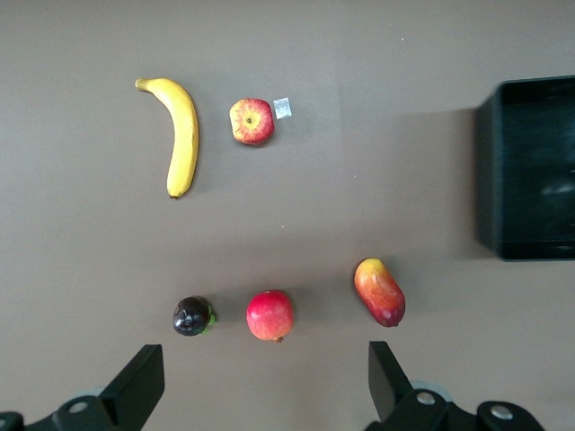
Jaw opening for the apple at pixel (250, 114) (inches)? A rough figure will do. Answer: It's about 2 inches across.
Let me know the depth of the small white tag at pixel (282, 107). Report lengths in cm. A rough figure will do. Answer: The depth is 56 centimeters.
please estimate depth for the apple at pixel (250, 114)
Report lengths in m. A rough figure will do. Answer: 0.50 meters, roughly.
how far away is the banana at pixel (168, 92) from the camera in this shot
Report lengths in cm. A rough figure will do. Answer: 53 centimeters, roughly.
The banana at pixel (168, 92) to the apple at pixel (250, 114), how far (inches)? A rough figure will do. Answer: Roughly 5 inches in a straight line.
